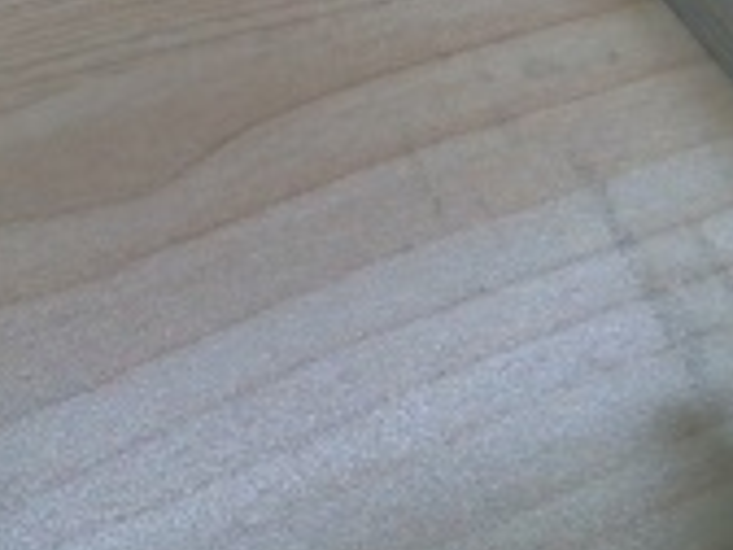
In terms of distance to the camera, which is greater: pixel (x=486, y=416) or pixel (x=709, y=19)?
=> pixel (x=709, y=19)
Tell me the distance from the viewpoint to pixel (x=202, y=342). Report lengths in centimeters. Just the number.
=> 10.3
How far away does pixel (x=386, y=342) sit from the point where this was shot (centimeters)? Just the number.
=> 10.6
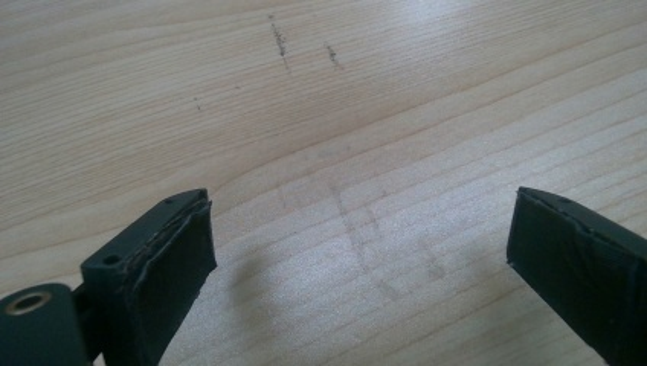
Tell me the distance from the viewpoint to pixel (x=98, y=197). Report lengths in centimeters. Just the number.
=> 12.9
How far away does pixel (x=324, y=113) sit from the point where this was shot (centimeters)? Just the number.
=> 13.7
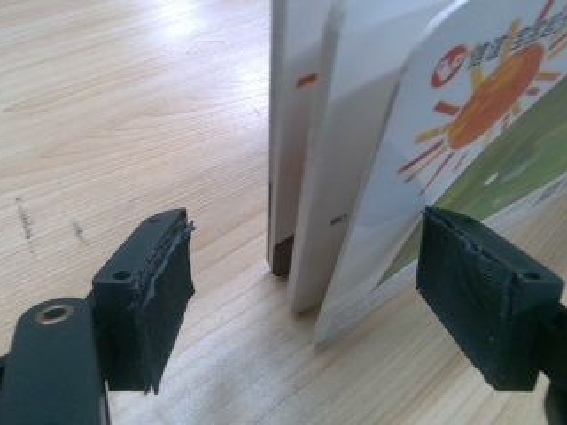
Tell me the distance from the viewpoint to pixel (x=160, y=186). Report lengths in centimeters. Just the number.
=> 19.7
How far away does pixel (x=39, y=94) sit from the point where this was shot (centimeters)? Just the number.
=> 24.0
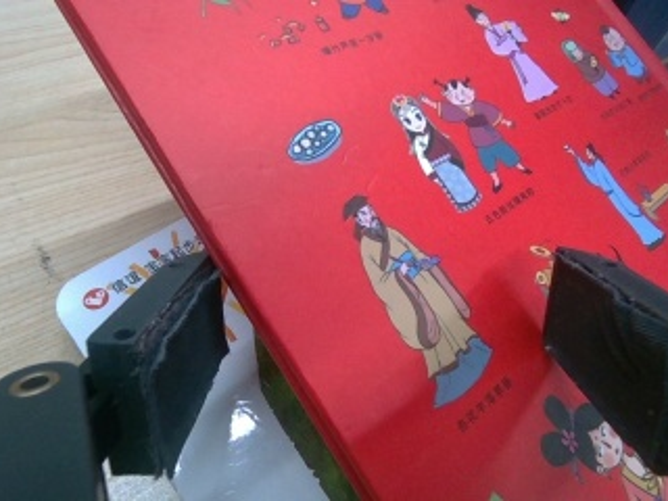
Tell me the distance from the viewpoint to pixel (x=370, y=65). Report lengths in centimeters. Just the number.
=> 10.0
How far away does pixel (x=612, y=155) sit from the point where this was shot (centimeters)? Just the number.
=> 12.7
